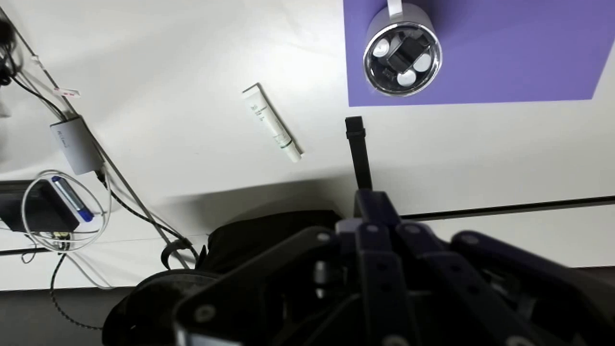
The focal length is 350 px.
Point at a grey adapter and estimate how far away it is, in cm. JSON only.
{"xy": [77, 144], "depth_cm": 65.1}
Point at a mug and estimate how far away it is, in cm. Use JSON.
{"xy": [402, 60], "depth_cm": 39.4}
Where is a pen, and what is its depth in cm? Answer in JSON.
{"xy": [71, 197], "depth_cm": 76.6}
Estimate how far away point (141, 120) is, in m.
0.63
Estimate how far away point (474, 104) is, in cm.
51.2
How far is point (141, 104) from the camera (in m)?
0.61
